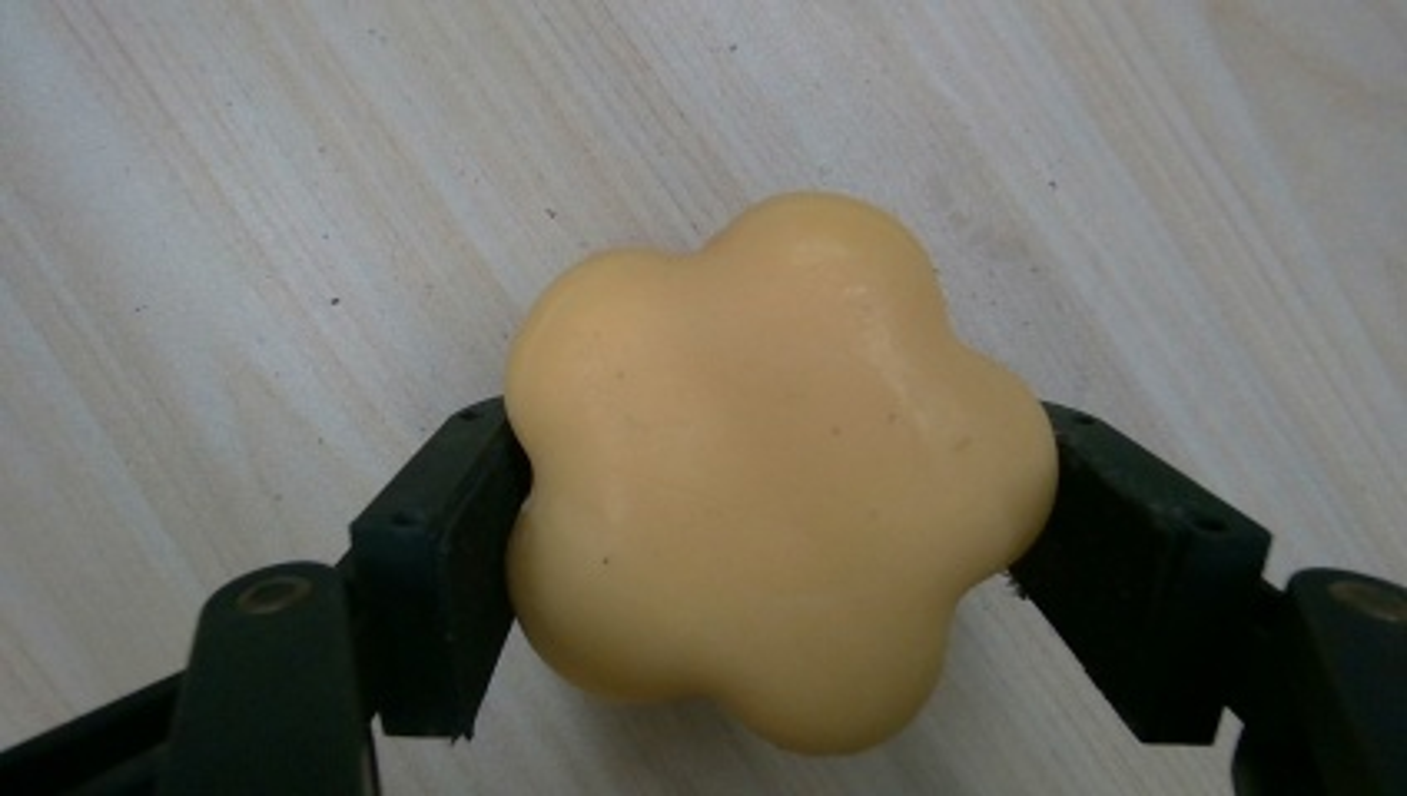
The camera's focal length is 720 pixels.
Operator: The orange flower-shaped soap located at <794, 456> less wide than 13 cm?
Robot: Yes
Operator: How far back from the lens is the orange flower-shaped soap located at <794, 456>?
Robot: 7.2 cm
